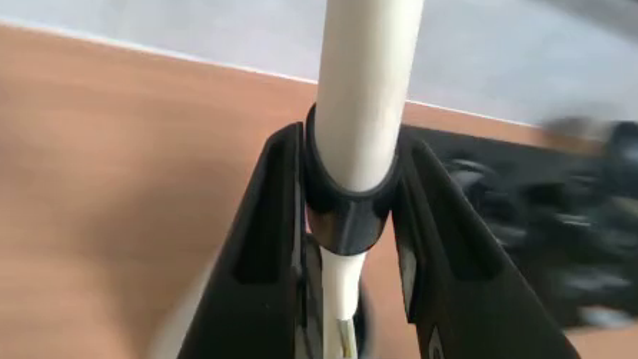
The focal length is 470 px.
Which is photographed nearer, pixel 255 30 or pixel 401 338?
pixel 401 338

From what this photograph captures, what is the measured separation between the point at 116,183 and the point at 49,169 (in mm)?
75

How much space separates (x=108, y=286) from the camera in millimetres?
491

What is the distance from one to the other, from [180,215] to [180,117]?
163mm

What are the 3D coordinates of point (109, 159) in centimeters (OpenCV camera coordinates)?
(-26.4, -2.5, 57.4)

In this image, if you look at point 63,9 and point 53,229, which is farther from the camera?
point 63,9

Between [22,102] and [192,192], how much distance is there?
0.776ft

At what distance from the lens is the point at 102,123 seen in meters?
0.598

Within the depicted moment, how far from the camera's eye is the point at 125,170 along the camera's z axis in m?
0.576

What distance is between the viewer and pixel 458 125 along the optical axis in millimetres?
874

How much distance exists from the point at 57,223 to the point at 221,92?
32.6 centimetres

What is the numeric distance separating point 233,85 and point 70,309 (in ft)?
1.401

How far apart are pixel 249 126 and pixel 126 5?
25.8cm

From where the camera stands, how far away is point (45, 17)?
658mm

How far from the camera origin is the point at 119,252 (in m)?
0.517

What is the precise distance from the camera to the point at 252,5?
0.728m

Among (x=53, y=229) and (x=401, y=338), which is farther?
(x=401, y=338)

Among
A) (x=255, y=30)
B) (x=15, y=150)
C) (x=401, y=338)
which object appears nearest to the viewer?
(x=15, y=150)

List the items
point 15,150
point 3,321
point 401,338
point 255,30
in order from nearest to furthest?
point 3,321 < point 15,150 < point 401,338 < point 255,30

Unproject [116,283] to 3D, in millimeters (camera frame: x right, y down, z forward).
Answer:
(-219, 113, 497)

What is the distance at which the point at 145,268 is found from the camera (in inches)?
20.52

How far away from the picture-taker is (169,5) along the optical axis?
0.693m

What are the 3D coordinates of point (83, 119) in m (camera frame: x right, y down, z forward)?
(-0.305, -0.078, 0.588)
